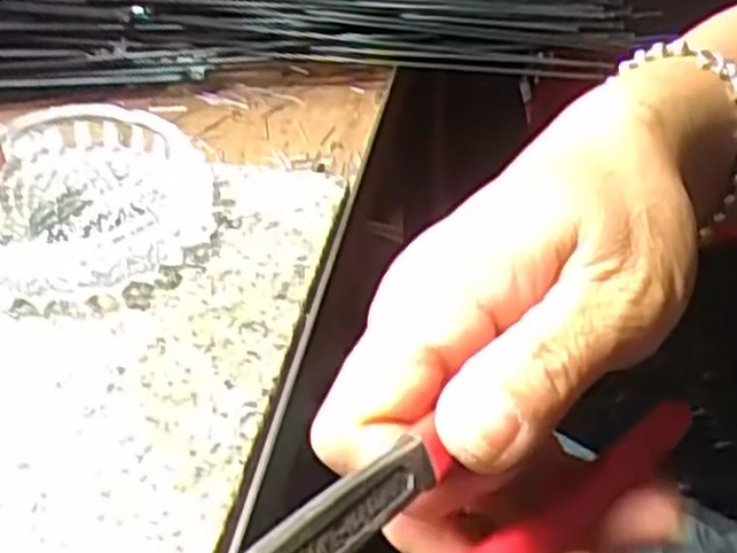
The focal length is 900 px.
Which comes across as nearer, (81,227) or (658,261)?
(658,261)

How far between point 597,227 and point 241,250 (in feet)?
0.853

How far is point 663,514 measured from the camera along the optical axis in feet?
0.660

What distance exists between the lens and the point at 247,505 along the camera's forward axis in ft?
1.073

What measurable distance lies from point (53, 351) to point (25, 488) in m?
0.070

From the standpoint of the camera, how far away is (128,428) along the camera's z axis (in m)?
0.346

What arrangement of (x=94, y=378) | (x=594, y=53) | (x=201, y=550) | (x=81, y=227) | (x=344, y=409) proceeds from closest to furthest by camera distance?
(x=344, y=409)
(x=201, y=550)
(x=94, y=378)
(x=81, y=227)
(x=594, y=53)

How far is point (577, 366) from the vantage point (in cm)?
17.6

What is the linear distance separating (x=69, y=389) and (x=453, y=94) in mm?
328

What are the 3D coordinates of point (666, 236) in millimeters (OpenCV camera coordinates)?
(65, -9, 197)

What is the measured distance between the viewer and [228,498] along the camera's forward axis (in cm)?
32.3

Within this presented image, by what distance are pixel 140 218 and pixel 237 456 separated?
4.86 inches

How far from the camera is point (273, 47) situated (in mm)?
580

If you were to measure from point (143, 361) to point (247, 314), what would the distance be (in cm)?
4.8

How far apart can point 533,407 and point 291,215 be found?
29.0cm

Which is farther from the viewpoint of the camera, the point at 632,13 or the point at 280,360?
the point at 632,13

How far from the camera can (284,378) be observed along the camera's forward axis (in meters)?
0.368

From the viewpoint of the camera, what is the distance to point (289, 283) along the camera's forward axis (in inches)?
16.00

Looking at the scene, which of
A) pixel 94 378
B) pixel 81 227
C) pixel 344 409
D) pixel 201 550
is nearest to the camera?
pixel 344 409

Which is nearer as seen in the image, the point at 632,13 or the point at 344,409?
the point at 344,409

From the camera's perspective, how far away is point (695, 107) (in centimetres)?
24.5

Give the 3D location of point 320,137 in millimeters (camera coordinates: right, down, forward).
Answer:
(-29, -84, 540)

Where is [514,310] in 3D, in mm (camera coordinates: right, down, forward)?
(30, 7, 185)
